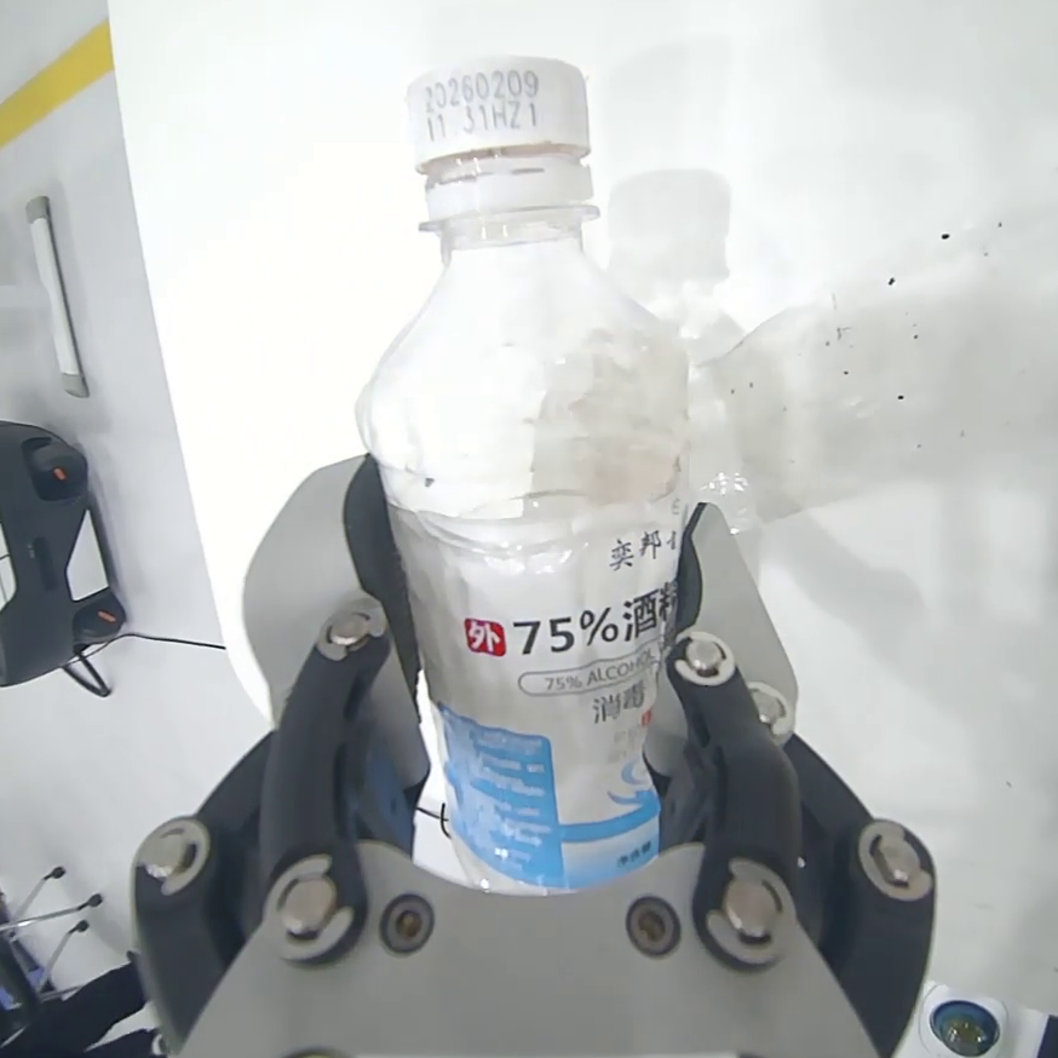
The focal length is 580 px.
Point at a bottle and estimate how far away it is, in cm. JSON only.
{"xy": [519, 418], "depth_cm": 8.8}
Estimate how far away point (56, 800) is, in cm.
230.7
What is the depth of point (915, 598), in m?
0.137
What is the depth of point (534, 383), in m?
0.088
